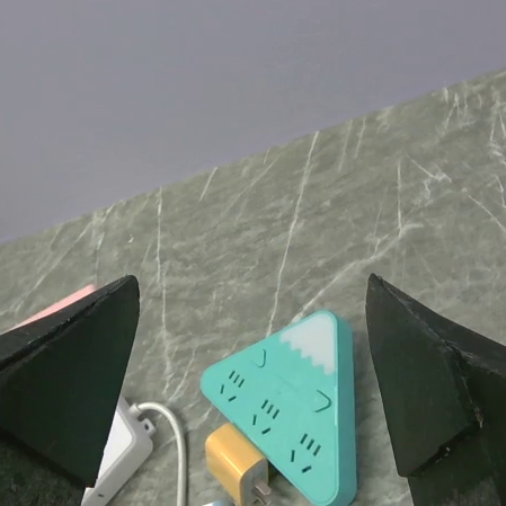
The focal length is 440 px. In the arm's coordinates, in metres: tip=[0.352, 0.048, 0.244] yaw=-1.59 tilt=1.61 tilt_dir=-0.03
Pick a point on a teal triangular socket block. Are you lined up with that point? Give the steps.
Teal triangular socket block: pixel (285, 390)
Spot straight below the gripper: (402, 465)
Error right in the image: about -0.070 m
Error up in the image: about 0.050 m
Image right, in the arm's axes = (cos(yaw), sin(yaw)) = (cos(-1.59), sin(-1.59)) = (-0.019, -1.000)
Image up, in the arm's axes = (-sin(yaw), cos(yaw)) = (1.000, -0.019)
Move = error right * image right + error up * image up = -0.070 * (-0.019, -1.000) + 0.050 * (1.000, -0.019) = (0.051, 0.069) m
New position = tip + move = (0.352, 0.048) + (0.051, 0.069) = (0.403, 0.117) m
Distance to move = sqrt(0.051^2 + 0.069^2) = 0.086 m
Lined up (within 0.02 m)? 0.086 >= 0.02, so no
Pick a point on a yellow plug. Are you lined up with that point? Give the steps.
Yellow plug: pixel (236, 461)
Spot straight below the gripper: (402, 465)
Error right in the image: about -0.108 m
Error up in the image: about 0.003 m
Image right, in the arm's axes = (cos(yaw), sin(yaw)) = (cos(-1.59), sin(-1.59)) = (-0.019, -1.000)
Image up, in the arm's axes = (-sin(yaw), cos(yaw)) = (1.000, -0.019)
Move = error right * image right + error up * image up = -0.108 * (-0.019, -1.000) + 0.003 * (1.000, -0.019) = (0.005, 0.108) m
New position = tip + move = (0.352, 0.048) + (0.005, 0.108) = (0.357, 0.156) m
Distance to move = sqrt(0.005^2 + 0.108^2) = 0.108 m
Lined up (within 0.02 m)? 0.108 >= 0.02, so no
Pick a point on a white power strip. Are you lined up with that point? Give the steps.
White power strip: pixel (127, 449)
Spot straight below the gripper: (402, 465)
Error right in the image: about -0.218 m
Error up in the image: about 0.026 m
Image right, in the arm's axes = (cos(yaw), sin(yaw)) = (cos(-1.59), sin(-1.59)) = (-0.019, -1.000)
Image up, in the arm's axes = (-sin(yaw), cos(yaw)) = (1.000, -0.019)
Move = error right * image right + error up * image up = -0.218 * (-0.019, -1.000) + 0.026 * (1.000, -0.019) = (0.030, 0.218) m
New position = tip + move = (0.352, 0.048) + (0.030, 0.218) = (0.382, 0.266) m
Distance to move = sqrt(0.030^2 + 0.218^2) = 0.220 m
Lined up (within 0.02 m)? 0.220 >= 0.02, so no
